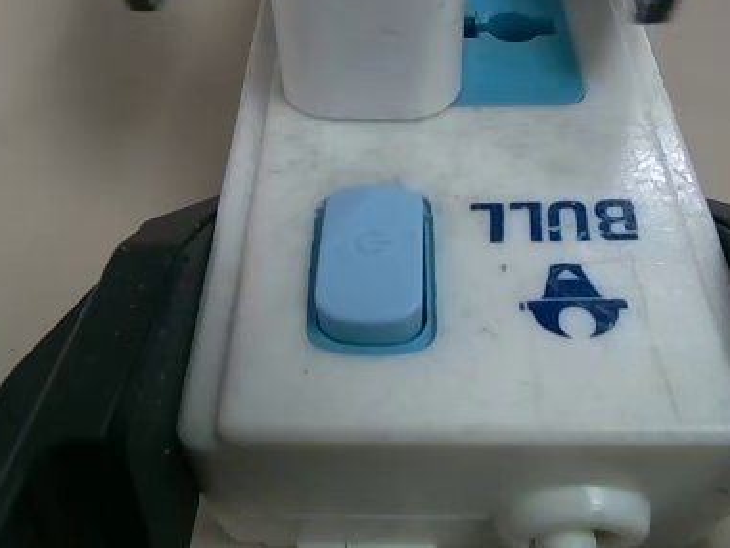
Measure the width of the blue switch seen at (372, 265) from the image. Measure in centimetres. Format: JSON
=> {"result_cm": 1.2}
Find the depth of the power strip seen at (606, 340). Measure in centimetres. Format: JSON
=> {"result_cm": 7.6}
